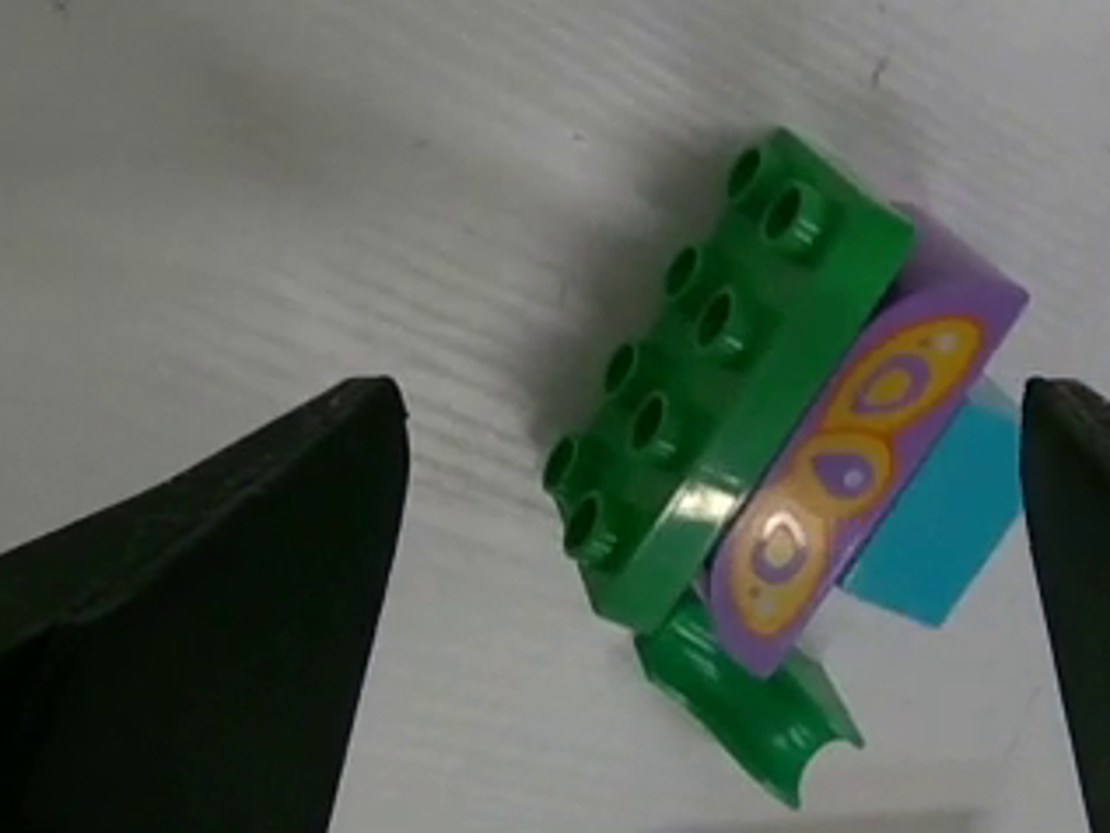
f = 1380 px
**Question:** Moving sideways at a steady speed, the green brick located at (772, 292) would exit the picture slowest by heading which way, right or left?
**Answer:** left

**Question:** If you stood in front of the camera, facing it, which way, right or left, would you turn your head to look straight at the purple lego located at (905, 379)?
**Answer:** left

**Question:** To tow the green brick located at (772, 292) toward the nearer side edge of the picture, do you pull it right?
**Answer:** yes

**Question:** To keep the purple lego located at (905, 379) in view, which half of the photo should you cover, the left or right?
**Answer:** left

